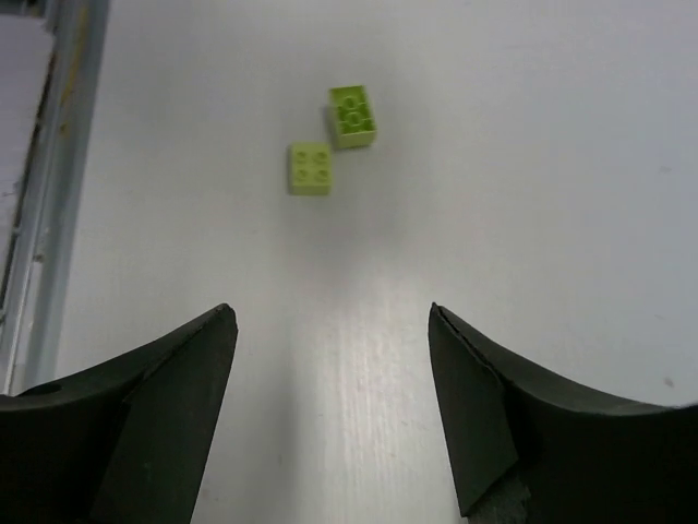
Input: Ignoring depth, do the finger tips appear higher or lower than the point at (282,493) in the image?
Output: higher
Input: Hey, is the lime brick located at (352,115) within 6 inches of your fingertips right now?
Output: no
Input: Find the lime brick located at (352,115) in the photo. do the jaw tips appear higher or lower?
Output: lower
